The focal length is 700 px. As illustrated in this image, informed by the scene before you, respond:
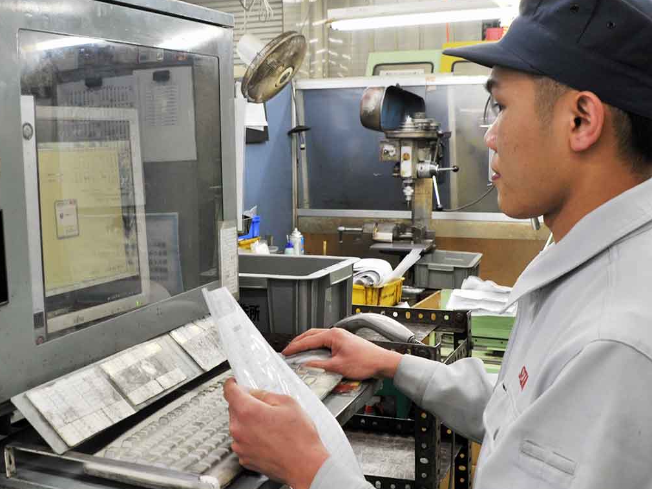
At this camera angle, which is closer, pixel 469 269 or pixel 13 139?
pixel 13 139

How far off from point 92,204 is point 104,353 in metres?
0.23

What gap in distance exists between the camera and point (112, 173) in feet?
3.69

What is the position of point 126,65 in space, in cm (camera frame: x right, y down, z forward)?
(-32, -29, 113)

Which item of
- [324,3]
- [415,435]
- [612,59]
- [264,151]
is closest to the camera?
[612,59]

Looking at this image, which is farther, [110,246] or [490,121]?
[490,121]

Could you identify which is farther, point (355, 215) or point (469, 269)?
point (355, 215)

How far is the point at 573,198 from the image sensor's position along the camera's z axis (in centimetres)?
94

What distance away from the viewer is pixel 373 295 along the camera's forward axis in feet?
8.20

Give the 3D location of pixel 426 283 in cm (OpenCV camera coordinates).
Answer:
(47, 18, 328)

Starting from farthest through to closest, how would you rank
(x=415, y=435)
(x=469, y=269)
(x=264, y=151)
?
(x=264, y=151)
(x=469, y=269)
(x=415, y=435)

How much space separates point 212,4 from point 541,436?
25.5ft

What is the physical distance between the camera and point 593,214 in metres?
0.90

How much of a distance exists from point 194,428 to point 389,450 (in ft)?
3.06

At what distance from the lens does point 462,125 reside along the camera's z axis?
13.1ft

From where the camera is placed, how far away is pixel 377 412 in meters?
2.02

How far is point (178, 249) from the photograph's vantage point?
51.0 inches

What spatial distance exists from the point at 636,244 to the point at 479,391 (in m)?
0.58

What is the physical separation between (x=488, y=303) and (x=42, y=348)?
170cm

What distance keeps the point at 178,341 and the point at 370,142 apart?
3.07 m

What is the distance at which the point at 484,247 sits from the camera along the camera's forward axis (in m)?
4.04

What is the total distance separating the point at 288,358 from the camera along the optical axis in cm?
135

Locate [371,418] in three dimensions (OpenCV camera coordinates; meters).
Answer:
(0.12, 0.47, 1.90)
